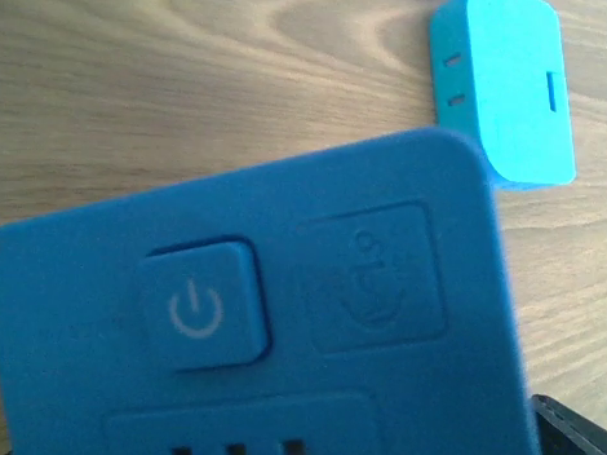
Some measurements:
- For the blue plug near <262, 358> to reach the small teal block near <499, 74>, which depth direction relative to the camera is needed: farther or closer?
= farther
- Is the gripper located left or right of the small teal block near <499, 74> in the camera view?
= left
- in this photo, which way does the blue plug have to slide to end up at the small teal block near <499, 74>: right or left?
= right
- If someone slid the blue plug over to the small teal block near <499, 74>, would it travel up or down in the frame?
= up
